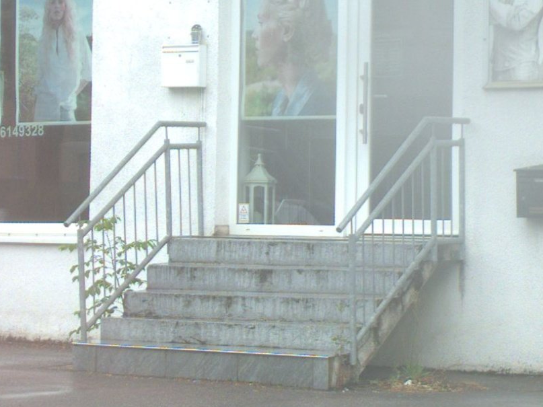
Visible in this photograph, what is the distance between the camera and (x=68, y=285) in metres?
18.6

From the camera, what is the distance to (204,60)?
17732 millimetres

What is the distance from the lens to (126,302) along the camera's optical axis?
657 inches

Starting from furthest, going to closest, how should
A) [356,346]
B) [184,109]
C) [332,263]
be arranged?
[184,109] > [332,263] > [356,346]

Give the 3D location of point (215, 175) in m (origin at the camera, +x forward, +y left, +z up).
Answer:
(17.75, 0.43, 0.21)

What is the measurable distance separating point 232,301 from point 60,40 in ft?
12.1

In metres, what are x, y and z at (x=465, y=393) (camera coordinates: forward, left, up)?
(15.31, -1.28, -1.25)

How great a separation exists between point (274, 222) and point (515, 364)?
249cm

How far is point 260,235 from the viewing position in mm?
17701

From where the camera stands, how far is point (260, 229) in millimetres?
17726

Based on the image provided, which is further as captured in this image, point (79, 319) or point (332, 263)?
point (79, 319)

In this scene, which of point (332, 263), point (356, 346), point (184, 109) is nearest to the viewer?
point (356, 346)

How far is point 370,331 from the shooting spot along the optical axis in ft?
49.8

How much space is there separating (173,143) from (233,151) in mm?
570

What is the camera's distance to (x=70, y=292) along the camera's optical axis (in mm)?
18567

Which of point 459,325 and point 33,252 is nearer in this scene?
point 459,325

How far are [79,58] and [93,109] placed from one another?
45 cm

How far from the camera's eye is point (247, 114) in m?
17.8

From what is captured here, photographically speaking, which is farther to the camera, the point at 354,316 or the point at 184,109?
the point at 184,109

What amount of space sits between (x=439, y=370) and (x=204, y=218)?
2685 mm

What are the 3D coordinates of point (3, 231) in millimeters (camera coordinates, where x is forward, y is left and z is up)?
(19213, 2242, -230)

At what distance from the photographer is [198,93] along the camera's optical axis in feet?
58.6

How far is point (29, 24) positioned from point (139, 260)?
4.74 meters
